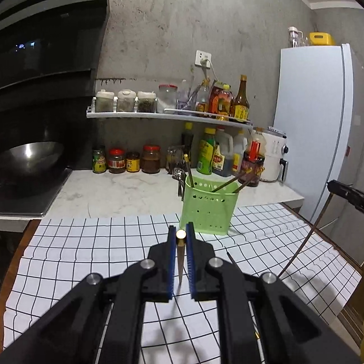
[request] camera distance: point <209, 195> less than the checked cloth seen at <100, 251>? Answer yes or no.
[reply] no
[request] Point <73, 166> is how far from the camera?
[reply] Point <73, 166> sits about 75.7 cm away.
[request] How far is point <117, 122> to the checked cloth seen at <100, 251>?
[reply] I'd say 62.1 cm.
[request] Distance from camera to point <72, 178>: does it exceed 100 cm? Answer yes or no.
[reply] no
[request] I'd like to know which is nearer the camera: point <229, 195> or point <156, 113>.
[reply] It looks like point <229, 195> is nearer.
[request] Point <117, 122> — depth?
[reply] Estimated at 75.5 cm.
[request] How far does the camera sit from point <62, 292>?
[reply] Depth: 21.5 cm.
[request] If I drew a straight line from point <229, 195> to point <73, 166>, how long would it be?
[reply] That's roughly 76.3 cm.
